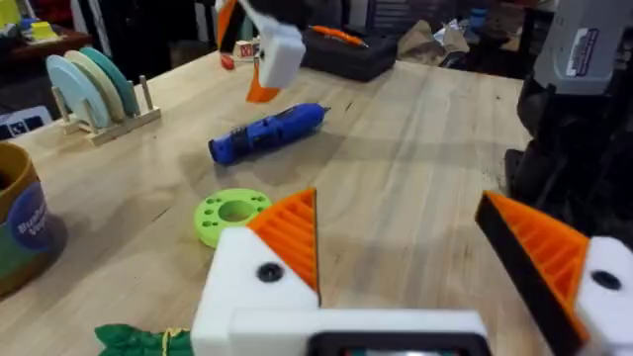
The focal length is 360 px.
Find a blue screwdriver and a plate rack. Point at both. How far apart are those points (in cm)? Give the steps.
Blue screwdriver: at (267, 133), depth ≈ 52.5 cm
Plate rack: at (127, 126), depth ≈ 57.2 cm
Offset across the image ≈ 23.0 cm
Depth offset = 57.2 − 52.5 = 4.7 cm
Distance = √(offset across the image² + depth offset²) = √(23.0² + 4.7²) = 23.5 cm
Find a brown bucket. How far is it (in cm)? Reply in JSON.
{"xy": [20, 232], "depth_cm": 30.9}
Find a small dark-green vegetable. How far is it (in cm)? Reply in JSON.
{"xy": [138, 340], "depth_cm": 27.6}
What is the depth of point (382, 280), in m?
0.355
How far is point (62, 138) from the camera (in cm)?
55.1
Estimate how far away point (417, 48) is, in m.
1.386
